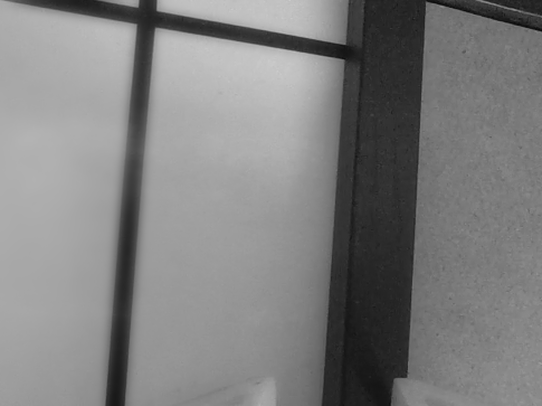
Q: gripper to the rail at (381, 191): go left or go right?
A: right
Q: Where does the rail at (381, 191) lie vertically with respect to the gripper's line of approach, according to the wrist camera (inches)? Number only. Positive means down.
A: -1.4
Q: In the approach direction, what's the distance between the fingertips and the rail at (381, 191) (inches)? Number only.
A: 1.1
